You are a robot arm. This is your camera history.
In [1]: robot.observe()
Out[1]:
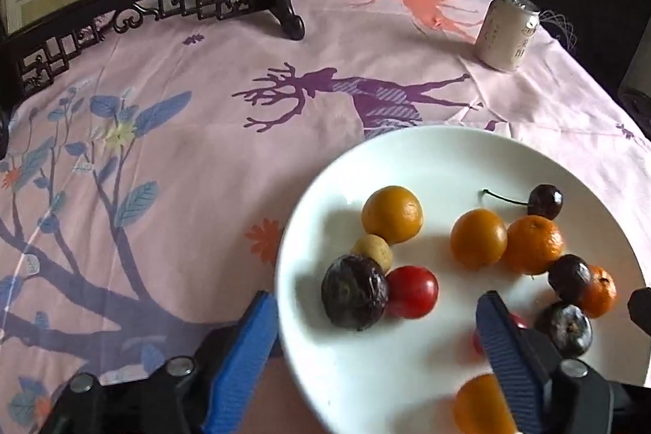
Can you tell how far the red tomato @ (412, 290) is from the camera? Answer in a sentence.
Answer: The camera is 188 millimetres from the red tomato @ (412, 290).
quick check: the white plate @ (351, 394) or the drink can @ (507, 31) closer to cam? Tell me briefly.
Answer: Should be the white plate.
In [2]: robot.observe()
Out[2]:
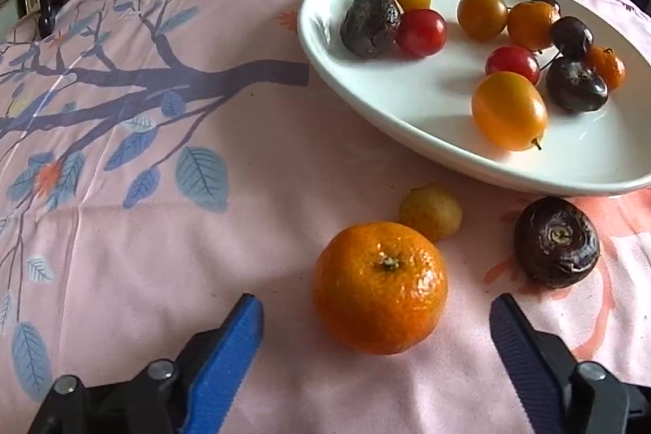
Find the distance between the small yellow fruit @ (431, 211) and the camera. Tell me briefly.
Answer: 138 millimetres, roughly.
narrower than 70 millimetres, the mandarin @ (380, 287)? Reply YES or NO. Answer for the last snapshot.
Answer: YES
